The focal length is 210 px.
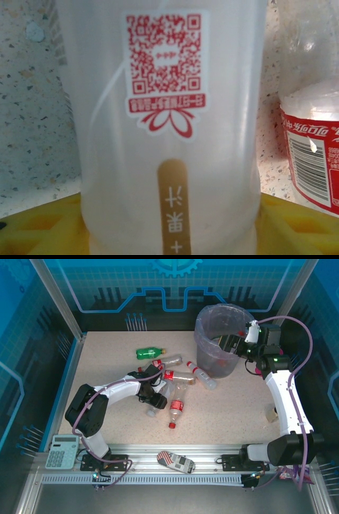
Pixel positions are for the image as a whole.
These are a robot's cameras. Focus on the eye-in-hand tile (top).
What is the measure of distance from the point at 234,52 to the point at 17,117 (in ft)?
0.330

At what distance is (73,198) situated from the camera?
3.19 inches

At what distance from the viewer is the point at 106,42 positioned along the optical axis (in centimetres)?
4.2

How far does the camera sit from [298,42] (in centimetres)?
11.3

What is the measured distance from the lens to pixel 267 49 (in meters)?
0.111

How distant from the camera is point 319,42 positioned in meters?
0.115

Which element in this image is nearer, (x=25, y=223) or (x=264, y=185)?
(x=25, y=223)

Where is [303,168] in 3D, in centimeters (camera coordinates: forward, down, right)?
(9.5, 1.9, 6.2)

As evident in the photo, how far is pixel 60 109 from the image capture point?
0.325ft

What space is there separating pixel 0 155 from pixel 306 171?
5.72 inches

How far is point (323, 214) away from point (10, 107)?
0.134 meters

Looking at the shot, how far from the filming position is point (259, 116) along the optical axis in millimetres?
120

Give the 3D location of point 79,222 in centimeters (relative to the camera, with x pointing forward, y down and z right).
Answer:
(7.1, 3.3, -3.1)

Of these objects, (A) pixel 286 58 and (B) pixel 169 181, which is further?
(A) pixel 286 58

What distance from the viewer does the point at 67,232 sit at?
6.4 cm

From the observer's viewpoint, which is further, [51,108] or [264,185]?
[264,185]

